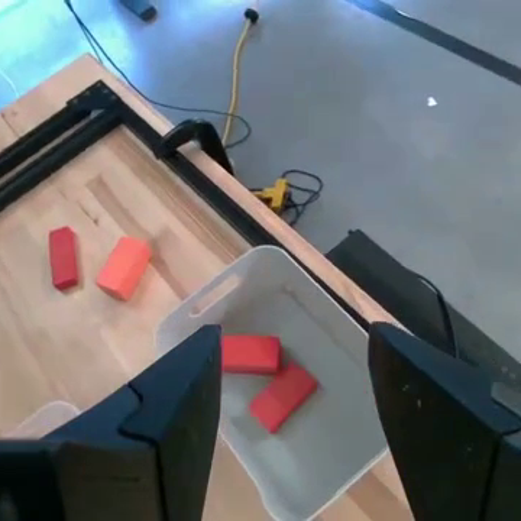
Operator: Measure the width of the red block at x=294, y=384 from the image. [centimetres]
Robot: Around 3.1 cm
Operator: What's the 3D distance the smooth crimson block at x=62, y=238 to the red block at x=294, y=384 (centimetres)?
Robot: Around 32.3 cm
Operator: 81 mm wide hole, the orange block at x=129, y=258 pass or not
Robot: Yes
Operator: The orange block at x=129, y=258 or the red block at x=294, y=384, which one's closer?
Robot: The red block
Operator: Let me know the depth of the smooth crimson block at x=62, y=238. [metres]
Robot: Around 0.552 m
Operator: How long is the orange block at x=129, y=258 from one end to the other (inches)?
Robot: Around 2.6 in
